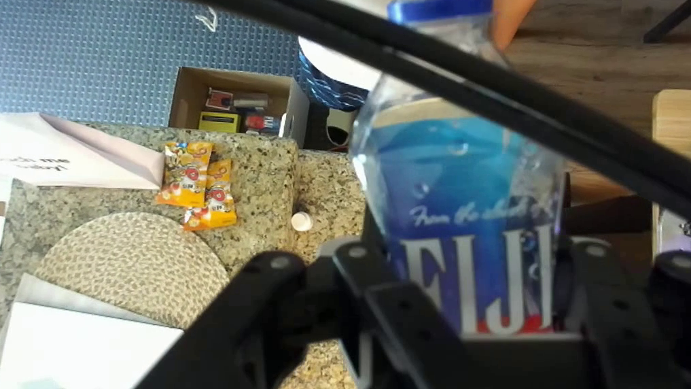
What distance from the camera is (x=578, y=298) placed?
10.6 cm

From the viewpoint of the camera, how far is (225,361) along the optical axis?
0.293 ft

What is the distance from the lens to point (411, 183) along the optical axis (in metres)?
0.13

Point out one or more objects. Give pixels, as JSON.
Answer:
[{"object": "clear plastic water bottle", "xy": [461, 194]}]

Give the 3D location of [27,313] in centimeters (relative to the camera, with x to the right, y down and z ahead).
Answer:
(-52.1, 19.5, 84.2)

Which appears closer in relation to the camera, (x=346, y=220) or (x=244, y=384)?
(x=244, y=384)

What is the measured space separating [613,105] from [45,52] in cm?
211.6

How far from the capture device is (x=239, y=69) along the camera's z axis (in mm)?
1823

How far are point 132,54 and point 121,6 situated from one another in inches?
8.04

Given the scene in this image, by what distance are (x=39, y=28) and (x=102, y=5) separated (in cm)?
26.1

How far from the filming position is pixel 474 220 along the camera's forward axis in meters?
0.13

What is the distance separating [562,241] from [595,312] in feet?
0.14

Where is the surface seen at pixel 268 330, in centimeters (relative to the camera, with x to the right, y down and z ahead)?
(-1.6, 2.8, 10.5)

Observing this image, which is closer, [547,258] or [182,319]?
[547,258]

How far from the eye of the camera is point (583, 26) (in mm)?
1803

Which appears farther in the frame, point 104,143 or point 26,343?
point 26,343

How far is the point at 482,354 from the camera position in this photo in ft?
0.30

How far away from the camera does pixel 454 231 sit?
0.13 metres
